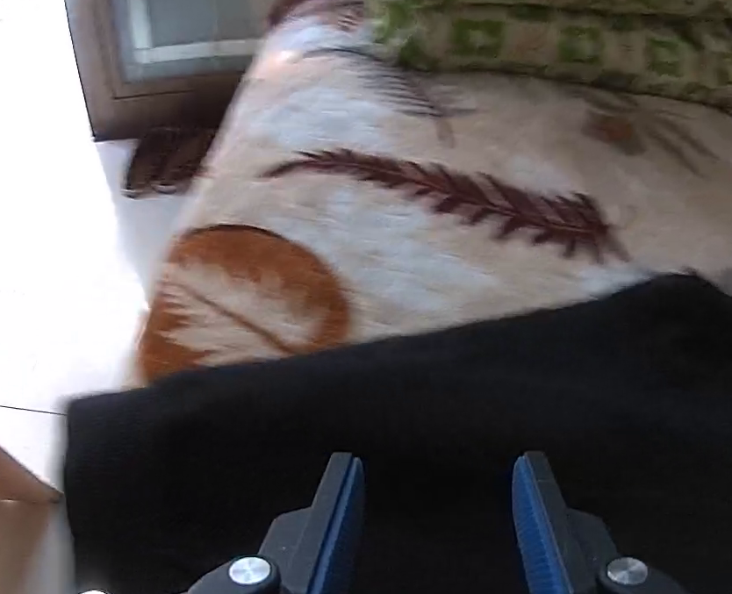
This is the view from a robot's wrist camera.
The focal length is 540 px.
depth at point <226, 137>	0.403 m.
range to point <617, 78>	0.427 m.
range to point <13, 356>	0.760 m.
